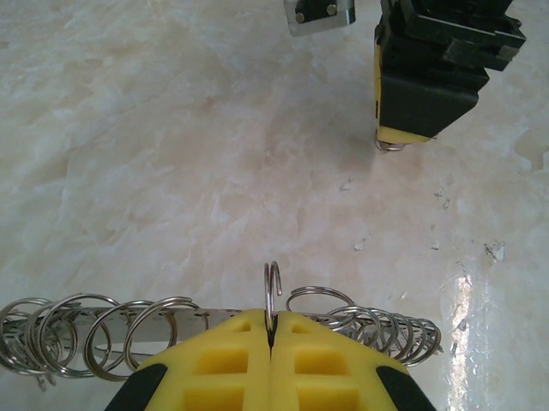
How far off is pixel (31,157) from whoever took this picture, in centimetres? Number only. 29.1
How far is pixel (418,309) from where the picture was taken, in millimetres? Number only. 218
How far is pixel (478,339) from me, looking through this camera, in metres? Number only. 0.208
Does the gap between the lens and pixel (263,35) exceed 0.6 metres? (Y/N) N
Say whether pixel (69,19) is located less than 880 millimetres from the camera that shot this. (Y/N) Y
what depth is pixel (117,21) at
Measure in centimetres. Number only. 39.1
